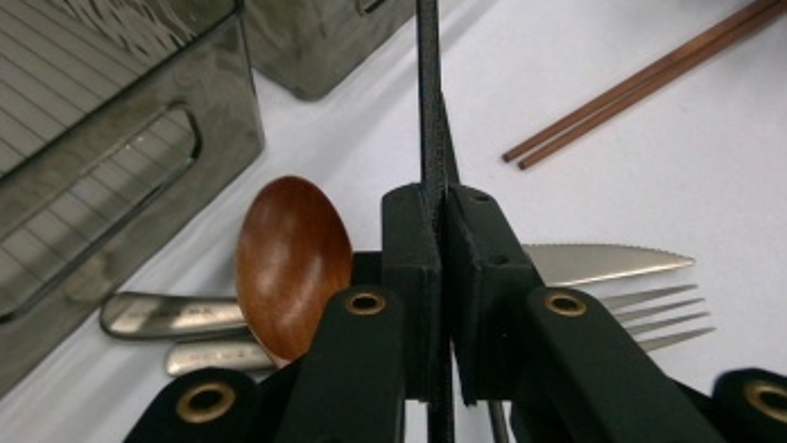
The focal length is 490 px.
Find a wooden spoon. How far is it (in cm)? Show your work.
Location: (292, 252)
Edge pixels: (249, 323), (328, 199)
Apparent span = √((328 − 249)² + (323 − 199)²) = 147 px
Real span ≈ 5.2 cm
Depth = focal length × real span ÷ apparent span = 490 × 5.2 ÷ 147 = 17.3 cm
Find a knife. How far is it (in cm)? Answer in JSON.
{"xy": [143, 315], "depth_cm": 17.5}
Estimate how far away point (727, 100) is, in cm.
26.9
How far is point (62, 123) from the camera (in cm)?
22.0
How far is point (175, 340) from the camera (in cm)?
17.7
